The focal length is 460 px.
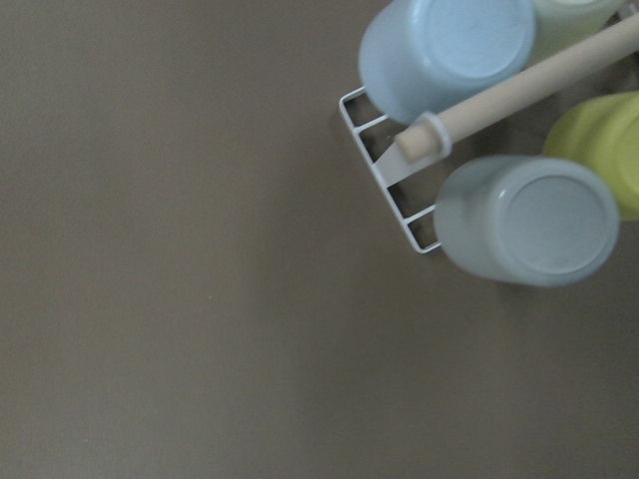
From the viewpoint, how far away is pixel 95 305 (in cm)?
35.9

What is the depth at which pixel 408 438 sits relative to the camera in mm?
360

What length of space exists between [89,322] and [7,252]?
0.275 feet

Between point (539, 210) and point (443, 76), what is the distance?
74 mm

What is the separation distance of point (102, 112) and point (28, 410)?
0.786ft

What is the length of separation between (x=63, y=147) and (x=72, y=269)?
0.312ft

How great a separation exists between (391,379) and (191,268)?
177 mm

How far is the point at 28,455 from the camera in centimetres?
36.1

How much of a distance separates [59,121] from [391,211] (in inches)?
10.45

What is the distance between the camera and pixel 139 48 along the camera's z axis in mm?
357

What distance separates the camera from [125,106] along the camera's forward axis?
35.7 centimetres

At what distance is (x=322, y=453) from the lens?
0.360 m

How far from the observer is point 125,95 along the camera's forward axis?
0.357m

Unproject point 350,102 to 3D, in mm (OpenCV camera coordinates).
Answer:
(24, -107, 356)

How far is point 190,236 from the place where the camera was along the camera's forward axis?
1.175 ft

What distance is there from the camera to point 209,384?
0.360 m

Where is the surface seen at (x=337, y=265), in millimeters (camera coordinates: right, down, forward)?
(14, 18, 358)

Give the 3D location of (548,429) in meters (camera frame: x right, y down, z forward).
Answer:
(0.177, 0.146, 0.359)
